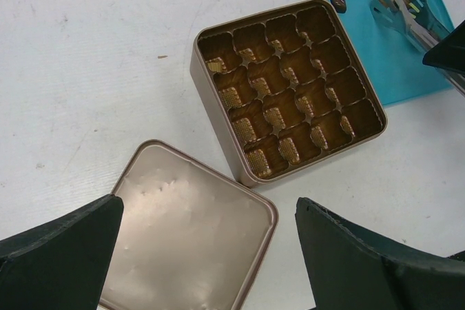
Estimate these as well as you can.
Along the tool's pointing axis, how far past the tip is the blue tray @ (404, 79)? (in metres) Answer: About 0.292 metres, forward only.
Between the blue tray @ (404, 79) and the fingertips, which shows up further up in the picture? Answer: The blue tray @ (404, 79) is further up in the picture.
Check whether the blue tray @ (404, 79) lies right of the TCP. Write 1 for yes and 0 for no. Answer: 1
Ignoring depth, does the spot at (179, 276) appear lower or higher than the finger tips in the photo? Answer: The spot at (179, 276) is lower in the photo.
